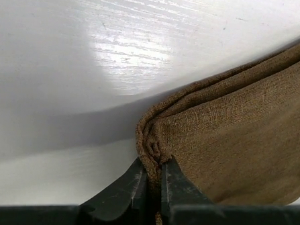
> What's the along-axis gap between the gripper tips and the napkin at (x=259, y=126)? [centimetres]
about 4.8 cm
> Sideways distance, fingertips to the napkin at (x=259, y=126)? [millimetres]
78 mm to the right
